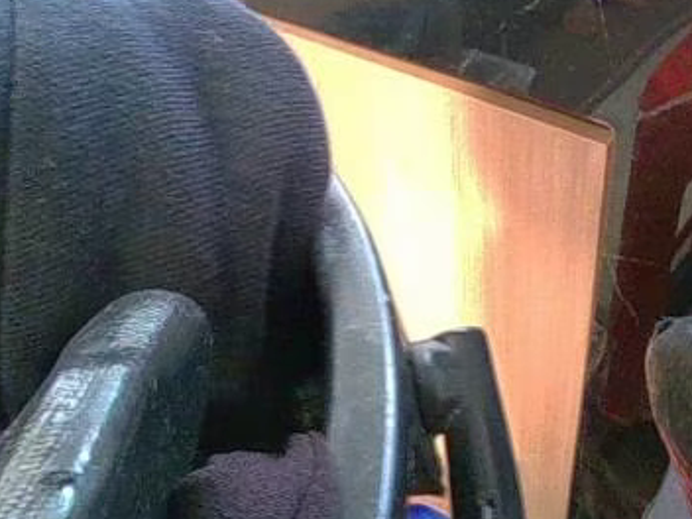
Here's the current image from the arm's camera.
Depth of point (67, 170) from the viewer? 11.4 centimeters
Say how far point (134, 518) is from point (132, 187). 6.1 centimeters
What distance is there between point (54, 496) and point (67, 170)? 6.3 centimeters
